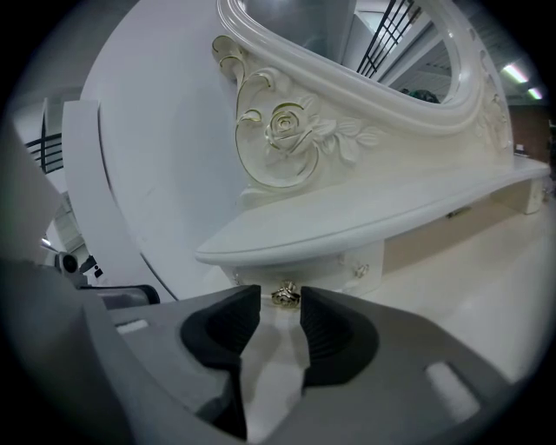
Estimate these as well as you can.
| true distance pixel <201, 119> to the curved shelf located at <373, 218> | 33.6 cm. |
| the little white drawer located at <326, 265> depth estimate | 10.1 cm. |
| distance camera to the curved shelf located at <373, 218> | 6.8 cm. |
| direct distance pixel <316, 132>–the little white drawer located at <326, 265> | 16.3 cm. |
